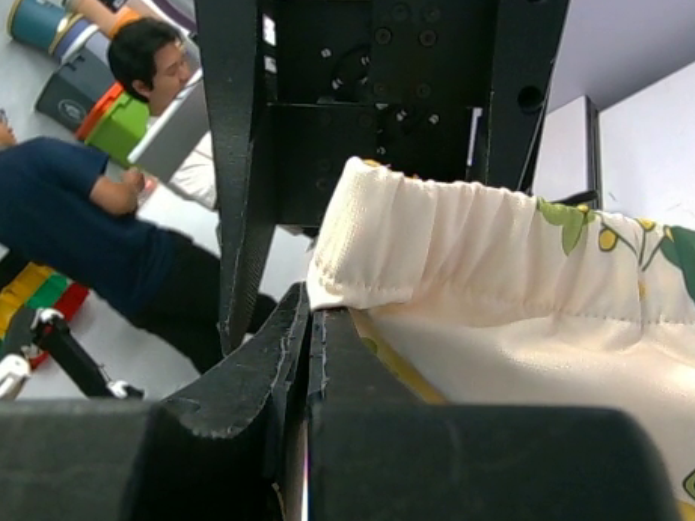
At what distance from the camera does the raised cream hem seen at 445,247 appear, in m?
0.136 m
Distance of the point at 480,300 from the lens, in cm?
14.5 cm
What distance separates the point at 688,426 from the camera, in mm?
141 mm
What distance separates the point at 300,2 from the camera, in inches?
7.4 in
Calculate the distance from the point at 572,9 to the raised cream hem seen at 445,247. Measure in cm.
64.0 cm
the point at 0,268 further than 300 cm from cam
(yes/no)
no
